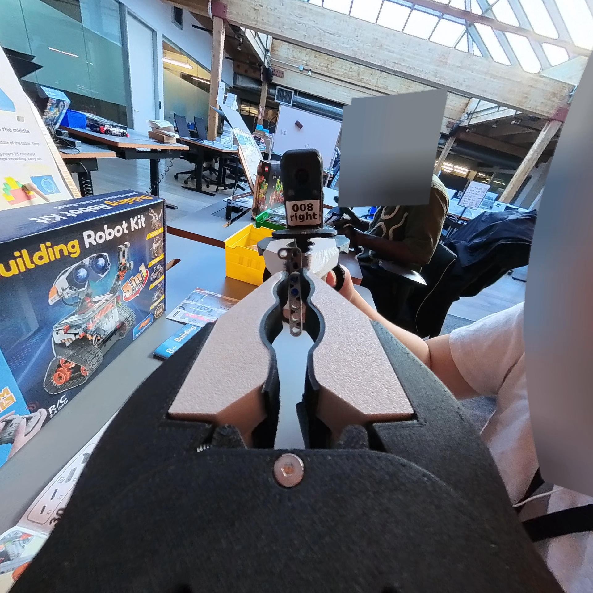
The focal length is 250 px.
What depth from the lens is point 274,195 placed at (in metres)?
1.30

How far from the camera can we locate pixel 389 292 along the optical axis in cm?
115.0

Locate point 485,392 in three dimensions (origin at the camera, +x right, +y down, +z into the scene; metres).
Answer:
(0.306, 0.156, 0.403)

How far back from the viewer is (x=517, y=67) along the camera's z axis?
14.942ft

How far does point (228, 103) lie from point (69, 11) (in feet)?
7.61

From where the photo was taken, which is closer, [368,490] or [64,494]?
[368,490]

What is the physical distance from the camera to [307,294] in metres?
0.12

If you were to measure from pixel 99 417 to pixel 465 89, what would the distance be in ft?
22.99

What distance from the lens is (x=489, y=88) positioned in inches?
185.21

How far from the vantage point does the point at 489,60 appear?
4560mm

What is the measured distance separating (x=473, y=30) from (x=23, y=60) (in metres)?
7.42

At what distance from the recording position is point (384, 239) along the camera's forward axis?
1.08 meters

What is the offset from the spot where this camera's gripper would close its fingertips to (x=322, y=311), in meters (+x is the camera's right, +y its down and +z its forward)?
(0.011, 0.021, -0.053)

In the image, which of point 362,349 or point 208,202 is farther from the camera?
point 208,202

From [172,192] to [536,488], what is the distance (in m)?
4.65

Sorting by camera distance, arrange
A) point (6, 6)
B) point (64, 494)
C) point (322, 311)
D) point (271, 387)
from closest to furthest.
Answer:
point (271, 387)
point (322, 311)
point (64, 494)
point (6, 6)

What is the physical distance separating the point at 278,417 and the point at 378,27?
689.8 cm

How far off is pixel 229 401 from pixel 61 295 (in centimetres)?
30.2

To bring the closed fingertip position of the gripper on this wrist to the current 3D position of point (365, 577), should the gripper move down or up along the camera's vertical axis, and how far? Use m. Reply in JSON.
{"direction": "down", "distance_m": 0.057}

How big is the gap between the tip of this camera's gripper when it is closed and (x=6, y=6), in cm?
549.9

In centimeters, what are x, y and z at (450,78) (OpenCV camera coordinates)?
(293.4, -414.7, 474.1)

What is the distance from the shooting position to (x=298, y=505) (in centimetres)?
4.5

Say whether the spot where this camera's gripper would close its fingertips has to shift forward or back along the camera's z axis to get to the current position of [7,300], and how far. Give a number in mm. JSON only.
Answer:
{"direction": "forward", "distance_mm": 60}

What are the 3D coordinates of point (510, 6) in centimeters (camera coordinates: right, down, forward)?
(372.9, -505.9, 433.7)

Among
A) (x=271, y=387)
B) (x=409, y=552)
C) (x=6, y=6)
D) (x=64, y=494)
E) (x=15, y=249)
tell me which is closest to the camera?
(x=409, y=552)

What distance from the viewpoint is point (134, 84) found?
4946mm
